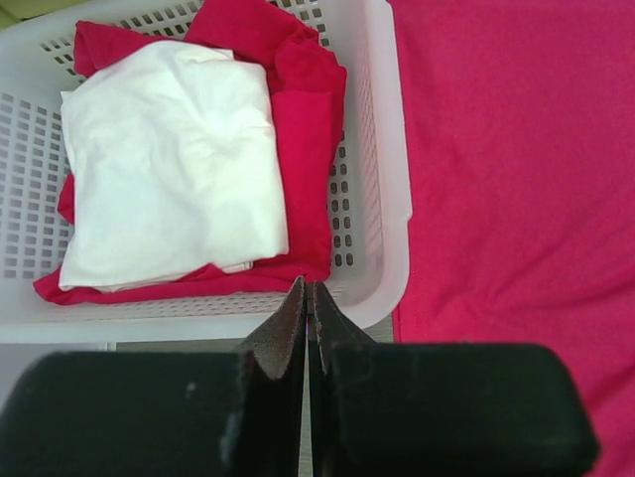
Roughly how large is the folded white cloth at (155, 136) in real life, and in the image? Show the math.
Actual span ~ 18.6 cm
Opposite edges: (143, 47), (176, 278)
Span in the image = sqrt((176 - 143)**2 + (278 - 47)**2) = 233 px
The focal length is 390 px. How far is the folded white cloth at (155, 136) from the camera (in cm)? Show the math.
Distance = focal length * actual span / span in the image = 390 * 18.6 / 233 = 31.1 cm
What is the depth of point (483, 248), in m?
0.305
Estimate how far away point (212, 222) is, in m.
0.297
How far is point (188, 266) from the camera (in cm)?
31.4
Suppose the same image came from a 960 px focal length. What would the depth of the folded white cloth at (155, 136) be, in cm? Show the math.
Distance = focal length * actual span / span in the image = 960 * 18.6 / 233 = 76.6 cm
